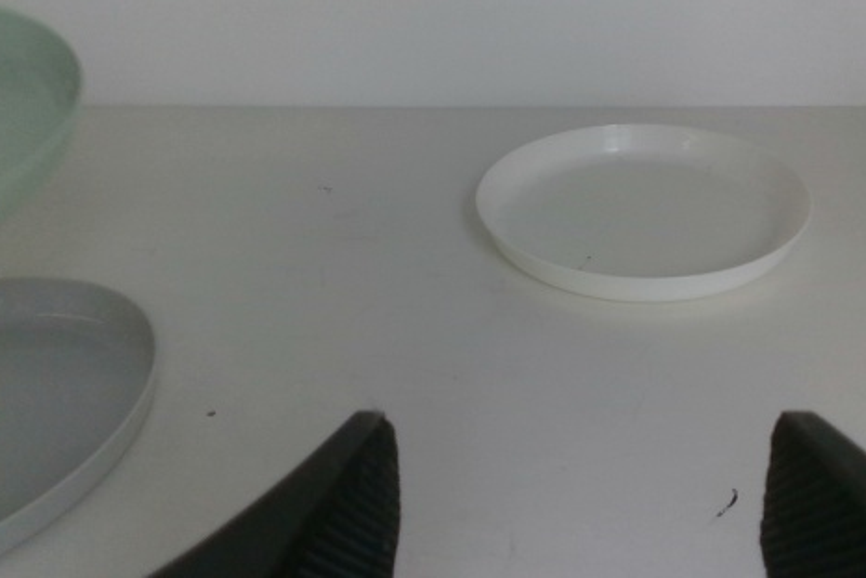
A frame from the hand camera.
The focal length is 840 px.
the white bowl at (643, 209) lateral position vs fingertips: Right 5.1 cm.
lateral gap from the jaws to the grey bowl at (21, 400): Left 22.8 cm.
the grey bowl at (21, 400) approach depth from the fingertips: 21.2 cm.
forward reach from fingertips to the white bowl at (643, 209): 36.4 cm.
